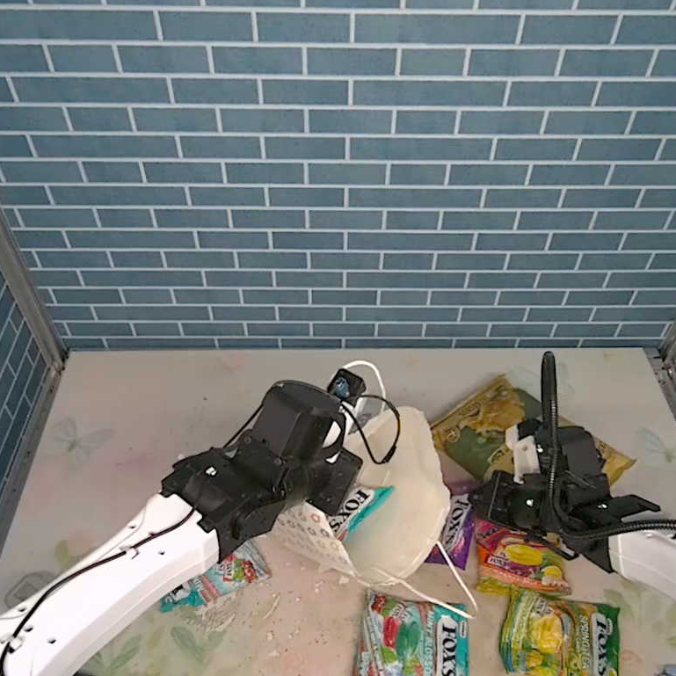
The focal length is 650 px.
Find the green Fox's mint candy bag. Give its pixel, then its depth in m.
(247, 567), 0.927 m
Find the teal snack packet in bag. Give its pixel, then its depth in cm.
(416, 645), 84.5 cm
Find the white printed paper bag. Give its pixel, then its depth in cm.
(399, 545), 88.1 cm
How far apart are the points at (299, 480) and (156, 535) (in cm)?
16.3
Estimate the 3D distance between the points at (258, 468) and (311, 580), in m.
0.414
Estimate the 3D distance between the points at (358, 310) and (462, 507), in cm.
46.0
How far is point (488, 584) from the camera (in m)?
0.917
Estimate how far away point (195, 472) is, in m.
0.544
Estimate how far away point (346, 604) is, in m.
0.922
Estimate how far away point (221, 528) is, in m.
0.513
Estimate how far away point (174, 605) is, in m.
0.892
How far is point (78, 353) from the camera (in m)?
1.245
